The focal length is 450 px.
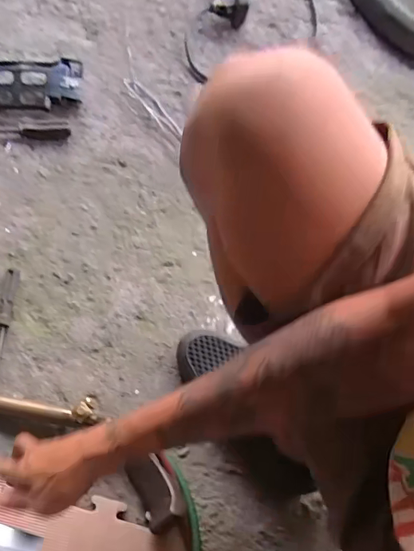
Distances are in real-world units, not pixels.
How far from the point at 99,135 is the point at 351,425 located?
64.9cm

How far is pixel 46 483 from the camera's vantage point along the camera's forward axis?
0.335 meters

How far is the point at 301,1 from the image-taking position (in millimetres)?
1043

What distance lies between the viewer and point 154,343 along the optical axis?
2.222ft

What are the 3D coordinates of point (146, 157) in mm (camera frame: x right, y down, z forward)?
(-111, -177, 820)

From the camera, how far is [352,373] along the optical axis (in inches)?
12.54

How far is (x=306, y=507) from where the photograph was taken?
616mm

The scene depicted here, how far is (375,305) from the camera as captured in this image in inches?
12.58

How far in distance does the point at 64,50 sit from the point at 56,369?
0.557 m

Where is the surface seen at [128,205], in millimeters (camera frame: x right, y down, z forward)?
(-135, -100, 774)

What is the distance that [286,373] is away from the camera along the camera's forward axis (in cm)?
32.0

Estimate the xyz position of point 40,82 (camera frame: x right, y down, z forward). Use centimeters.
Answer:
(-28.2, -29.7, 80.7)

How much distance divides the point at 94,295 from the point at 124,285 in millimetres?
49

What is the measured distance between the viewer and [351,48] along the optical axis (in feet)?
3.301

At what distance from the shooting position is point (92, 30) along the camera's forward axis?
2.972ft
